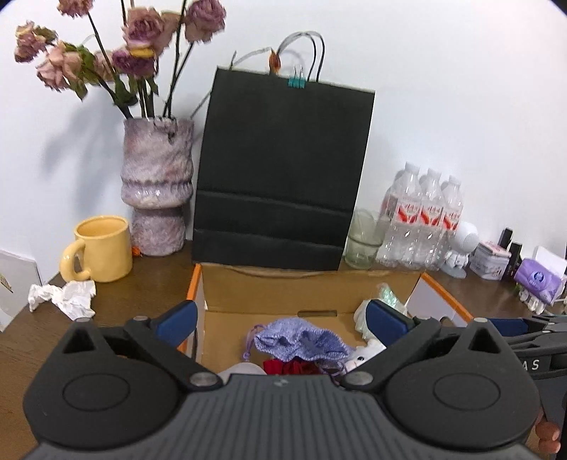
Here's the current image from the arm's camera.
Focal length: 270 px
For this image, determine the depth of pixel 127,308.

0.302 m

Pixel 363,332: less than 0.62 m from camera?

Yes

how far away is pixel 250,274 from the camera in this shot

0.319 m

